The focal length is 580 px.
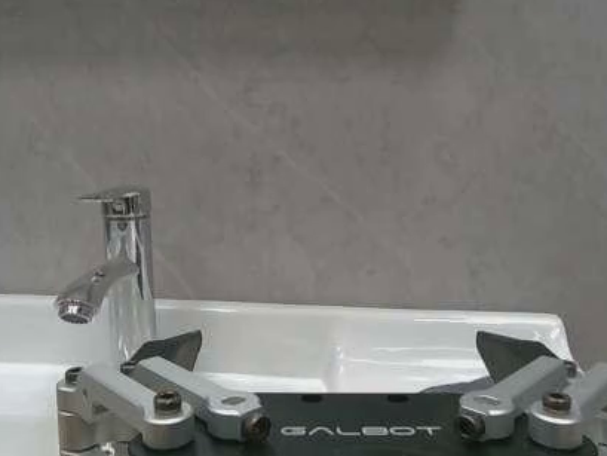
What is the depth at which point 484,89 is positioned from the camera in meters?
0.548

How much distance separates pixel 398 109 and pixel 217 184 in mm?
195

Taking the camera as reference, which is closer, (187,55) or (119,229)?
(119,229)

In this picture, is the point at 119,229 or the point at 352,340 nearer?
the point at 119,229

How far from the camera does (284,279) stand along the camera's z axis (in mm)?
591

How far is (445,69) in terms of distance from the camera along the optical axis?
0.548m

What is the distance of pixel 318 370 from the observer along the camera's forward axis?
0.562 metres

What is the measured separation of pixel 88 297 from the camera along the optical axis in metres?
0.428

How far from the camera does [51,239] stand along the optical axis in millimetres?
608

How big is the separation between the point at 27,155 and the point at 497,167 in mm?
479

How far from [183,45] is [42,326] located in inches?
12.56

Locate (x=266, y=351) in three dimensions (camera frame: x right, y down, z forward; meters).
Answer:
(-0.037, 0.121, 0.571)

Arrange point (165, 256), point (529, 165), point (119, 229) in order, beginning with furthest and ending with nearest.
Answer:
point (165, 256) > point (529, 165) > point (119, 229)

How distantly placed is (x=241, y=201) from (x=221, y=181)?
0.028 metres

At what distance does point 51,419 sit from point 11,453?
44 millimetres

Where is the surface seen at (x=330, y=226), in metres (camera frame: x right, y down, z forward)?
(0.026, -0.002, 0.579)

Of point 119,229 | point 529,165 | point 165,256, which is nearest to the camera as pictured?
point 119,229

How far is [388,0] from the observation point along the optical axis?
54.4 cm

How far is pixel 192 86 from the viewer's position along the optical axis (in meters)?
0.572

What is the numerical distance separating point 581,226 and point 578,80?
0.461ft

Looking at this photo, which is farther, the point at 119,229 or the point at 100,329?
the point at 100,329

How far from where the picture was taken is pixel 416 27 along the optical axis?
0.545 metres

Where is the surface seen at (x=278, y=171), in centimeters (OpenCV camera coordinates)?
(-2.6, -5.7, 57.6)
